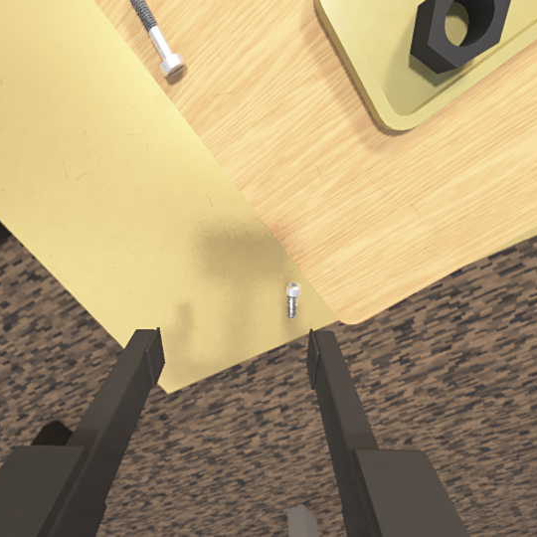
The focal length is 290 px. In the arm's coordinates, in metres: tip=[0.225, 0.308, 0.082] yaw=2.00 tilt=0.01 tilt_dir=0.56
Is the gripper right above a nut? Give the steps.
Nut: at (476, 36)
Going straight down, the gripper lands at: (242, 266)
Offset right in the image ≈ 0.131 m
Offset up in the image ≈ 0.150 m
Image right, in the arm's axes = (cos(yaw), sin(yaw)) = (cos(2.00), sin(2.00)) = (-0.416, 0.909)
Image up, in the arm's axes = (-sin(yaw), cos(yaw)) = (-0.909, -0.416)
Move = offset right · image right + offset up · image up = 0.131 · (-0.416, 0.909) + 0.150 · (-0.909, -0.416) = (-0.191, 0.057) m
Goal = tip + move = (0.225, 0.308) + (-0.191, 0.057) = (0.034, 0.365) m
Length of the move = √((-0.191)² + 0.057²) = 0.199 m
Lined up (within 0.02 m)? 0.199 ≥ 0.02, so no
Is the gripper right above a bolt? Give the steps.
Bolt: at (292, 298)
Going straight down, the gripper lands at: (242, 266)
Offset right in the image ≈ 0.042 m
Offset up in the image ≈ -0.025 m
Image right, in the arm's axes = (cos(yaw), sin(yaw)) = (cos(2.00), sin(2.00)) = (-0.416, 0.909)
Image up, in the arm's axes = (-sin(yaw), cos(yaw)) = (-0.909, -0.416)
Move = offset right · image right + offset up · image up = 0.042 · (-0.416, 0.909) + (-0.025) · (-0.909, -0.416) = (0.005, 0.049) m
Goal = tip + move = (0.225, 0.308) + (0.005, 0.049) = (0.230, 0.357) m
Length of the move = √(0.005² + 0.049²) = 0.049 m
Lined up (within 0.02 m)? 0.049 ≥ 0.02, so no
